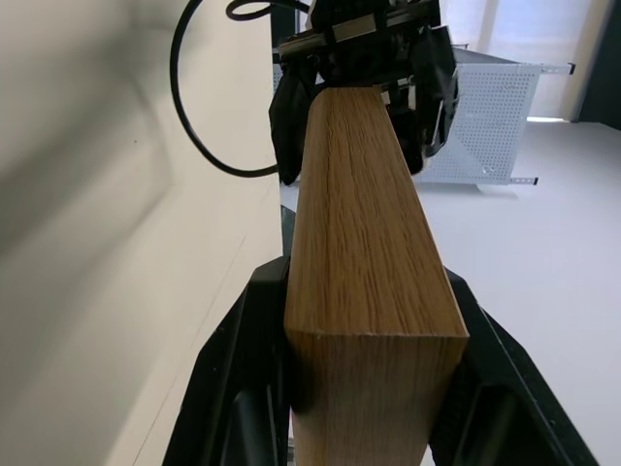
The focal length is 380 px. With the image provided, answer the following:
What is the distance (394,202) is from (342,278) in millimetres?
25

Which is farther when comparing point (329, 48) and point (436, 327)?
point (329, 48)

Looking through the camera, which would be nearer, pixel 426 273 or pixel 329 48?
pixel 426 273

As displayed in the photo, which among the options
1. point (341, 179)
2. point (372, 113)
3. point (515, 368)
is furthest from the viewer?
point (372, 113)

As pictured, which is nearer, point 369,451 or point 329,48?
point 369,451

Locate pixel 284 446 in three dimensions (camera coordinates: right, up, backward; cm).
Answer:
(-0.3, -3.6, -6.4)

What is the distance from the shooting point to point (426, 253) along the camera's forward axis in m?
0.071

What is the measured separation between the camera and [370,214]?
0.077 metres

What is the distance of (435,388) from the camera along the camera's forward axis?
64 millimetres

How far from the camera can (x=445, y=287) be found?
66 millimetres

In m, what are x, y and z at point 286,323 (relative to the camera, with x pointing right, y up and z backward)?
(-0.003, -0.015, -0.061)

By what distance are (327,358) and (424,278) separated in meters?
0.022

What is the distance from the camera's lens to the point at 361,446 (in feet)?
0.240

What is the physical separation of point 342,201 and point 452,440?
0.048m

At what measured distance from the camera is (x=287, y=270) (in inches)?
3.09

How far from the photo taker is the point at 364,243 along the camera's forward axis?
71 millimetres

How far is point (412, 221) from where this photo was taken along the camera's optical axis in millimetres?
77

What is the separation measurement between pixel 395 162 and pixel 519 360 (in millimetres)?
54

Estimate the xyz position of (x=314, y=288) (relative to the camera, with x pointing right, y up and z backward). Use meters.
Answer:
(0.002, -0.009, -0.064)

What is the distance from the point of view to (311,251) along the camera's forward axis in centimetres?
7.0

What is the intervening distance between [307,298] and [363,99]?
0.094 metres

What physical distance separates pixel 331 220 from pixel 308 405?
3.4 centimetres

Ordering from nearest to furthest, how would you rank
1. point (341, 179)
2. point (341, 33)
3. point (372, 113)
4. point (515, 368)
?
point (515, 368)
point (341, 179)
point (372, 113)
point (341, 33)
